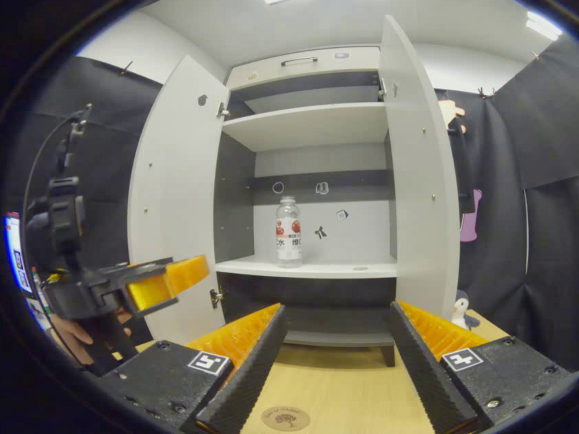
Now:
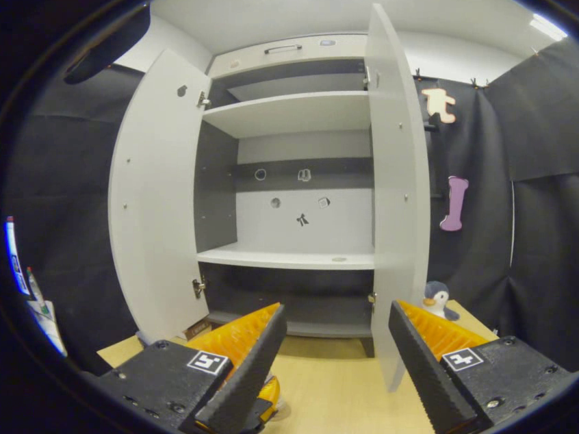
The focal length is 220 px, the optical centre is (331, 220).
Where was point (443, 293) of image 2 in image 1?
[463, 300]
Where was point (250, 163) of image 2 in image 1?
[268, 177]
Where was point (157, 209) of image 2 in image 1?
[177, 215]
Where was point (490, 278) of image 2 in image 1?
[506, 288]
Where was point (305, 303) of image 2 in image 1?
[325, 314]
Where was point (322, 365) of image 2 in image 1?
[341, 377]
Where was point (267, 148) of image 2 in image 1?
[285, 161]
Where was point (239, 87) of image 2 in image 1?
[257, 100]
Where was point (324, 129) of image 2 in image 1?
[340, 141]
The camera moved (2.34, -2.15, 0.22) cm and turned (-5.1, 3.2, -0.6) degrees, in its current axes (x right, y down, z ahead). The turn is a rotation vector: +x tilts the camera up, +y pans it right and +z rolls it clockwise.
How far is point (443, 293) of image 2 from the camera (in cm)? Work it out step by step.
In image 1: (463, 300)
Lens distortion: too large to triangulate
Depth ≈ 57.8 cm
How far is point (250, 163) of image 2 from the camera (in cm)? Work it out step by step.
In image 1: (268, 177)
Lens distortion: too large to triangulate
Depth ≈ 78.4 cm
